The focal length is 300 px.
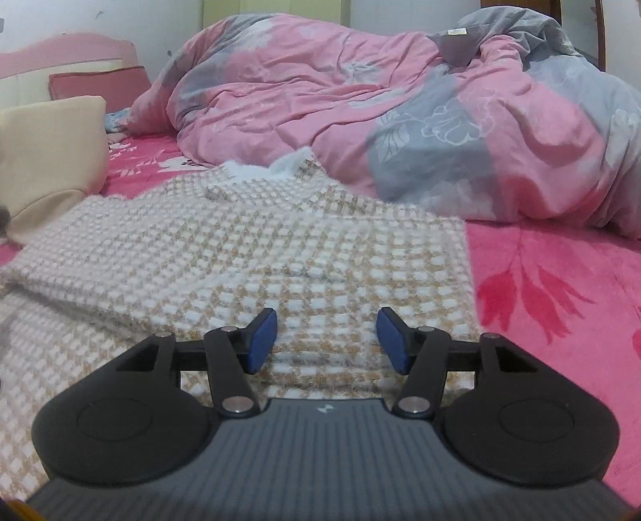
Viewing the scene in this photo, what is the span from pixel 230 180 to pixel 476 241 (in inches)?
11.36

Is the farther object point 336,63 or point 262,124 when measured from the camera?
point 336,63

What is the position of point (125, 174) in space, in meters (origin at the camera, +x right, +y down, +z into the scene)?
(-0.411, -0.152, 0.501)

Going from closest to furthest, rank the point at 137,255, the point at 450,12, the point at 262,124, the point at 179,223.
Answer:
1. the point at 137,255
2. the point at 179,223
3. the point at 262,124
4. the point at 450,12

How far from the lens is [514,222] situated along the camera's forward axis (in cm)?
32.2

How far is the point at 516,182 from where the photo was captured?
0.950 feet

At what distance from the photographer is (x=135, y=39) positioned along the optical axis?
115.6cm

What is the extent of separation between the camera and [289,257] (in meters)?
0.204

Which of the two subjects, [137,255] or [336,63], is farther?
[336,63]

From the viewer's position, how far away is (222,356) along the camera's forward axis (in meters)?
0.077

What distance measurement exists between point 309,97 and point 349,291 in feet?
1.419

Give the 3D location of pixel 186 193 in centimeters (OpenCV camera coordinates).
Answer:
(-17.1, -6.8, 33.5)

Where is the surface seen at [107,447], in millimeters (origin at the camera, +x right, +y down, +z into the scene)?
(-40, 37, 35)

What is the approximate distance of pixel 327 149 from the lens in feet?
1.196

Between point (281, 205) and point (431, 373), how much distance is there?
252mm

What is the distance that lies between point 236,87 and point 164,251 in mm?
584

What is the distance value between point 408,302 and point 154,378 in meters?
0.133

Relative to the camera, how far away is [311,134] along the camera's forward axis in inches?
15.19

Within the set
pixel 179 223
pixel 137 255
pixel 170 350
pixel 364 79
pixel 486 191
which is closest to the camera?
pixel 170 350

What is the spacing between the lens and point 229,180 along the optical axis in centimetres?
34.4

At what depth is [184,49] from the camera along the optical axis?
0.690 metres

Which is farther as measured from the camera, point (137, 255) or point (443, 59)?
point (443, 59)

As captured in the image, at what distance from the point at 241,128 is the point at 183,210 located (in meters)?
0.299
